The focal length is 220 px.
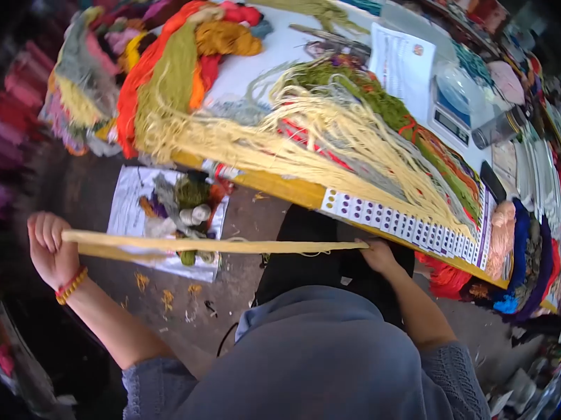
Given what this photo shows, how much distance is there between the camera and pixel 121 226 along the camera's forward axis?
0.964m

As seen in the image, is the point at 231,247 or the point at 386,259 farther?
the point at 386,259

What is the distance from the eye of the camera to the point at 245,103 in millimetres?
424

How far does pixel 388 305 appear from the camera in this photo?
43.0 cm

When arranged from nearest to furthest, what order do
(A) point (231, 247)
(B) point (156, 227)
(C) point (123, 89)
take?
(A) point (231, 247)
(C) point (123, 89)
(B) point (156, 227)

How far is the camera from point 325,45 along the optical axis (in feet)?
1.524

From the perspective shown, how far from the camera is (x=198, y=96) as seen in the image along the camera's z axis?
0.404 m

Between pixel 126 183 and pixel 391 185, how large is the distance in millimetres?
1286

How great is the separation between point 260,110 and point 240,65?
16.3 centimetres

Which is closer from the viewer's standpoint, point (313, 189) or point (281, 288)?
point (313, 189)

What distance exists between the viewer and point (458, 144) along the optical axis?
41.6 centimetres

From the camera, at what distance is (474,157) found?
0.420m

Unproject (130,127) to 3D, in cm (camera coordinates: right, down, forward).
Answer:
(-31.9, -17.8, 35.4)

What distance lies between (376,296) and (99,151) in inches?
35.74

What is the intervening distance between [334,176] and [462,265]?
1.325ft

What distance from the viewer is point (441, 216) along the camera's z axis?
0.389m

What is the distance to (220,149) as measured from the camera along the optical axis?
391 millimetres

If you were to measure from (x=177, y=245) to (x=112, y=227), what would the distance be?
3.536ft

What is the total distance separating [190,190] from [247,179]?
721 mm

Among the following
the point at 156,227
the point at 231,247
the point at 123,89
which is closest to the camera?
the point at 231,247

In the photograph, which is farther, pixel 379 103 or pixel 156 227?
pixel 156 227

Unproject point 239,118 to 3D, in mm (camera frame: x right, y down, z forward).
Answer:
(-85, -191, 414)

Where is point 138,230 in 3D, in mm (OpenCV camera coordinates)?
(-769, 106, 985)
